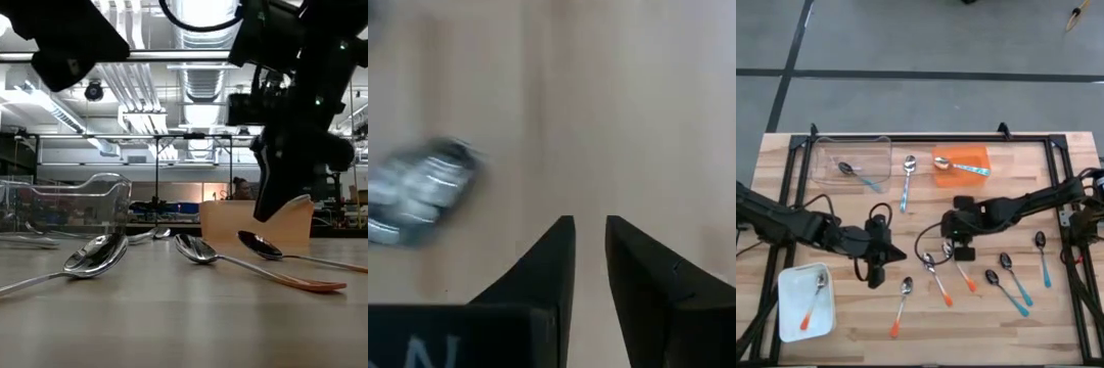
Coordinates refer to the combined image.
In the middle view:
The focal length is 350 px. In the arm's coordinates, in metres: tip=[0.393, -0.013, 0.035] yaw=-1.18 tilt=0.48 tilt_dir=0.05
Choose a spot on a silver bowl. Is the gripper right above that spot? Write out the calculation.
Silver bowl: at (416, 193)
Going straight down, the gripper lands at: (574, 225)
Offset right in the image ≈ -0.059 m
Offset up in the image ≈ 0.012 m
Image right, in the arm's axes = (cos(yaw), sin(yaw)) = (cos(-1.18), sin(-1.18)) = (0.381, -0.925)
Image up, in the arm's axes = (-sin(yaw), cos(yaw)) = (0.925, 0.381)
Move = offset right · image right + offset up · image up = -0.059 · (0.381, -0.925) + 0.012 · (0.925, 0.381) = (-0.011, 0.059) m
Target = tip + move = (0.393, -0.013) + (-0.011, 0.059) = (0.382, 0.046) m
Distance to move = √((-0.011)² + 0.059²) = 0.060 m
Lined up (within 0.02 m)? 0.060 ≥ 0.02, so no
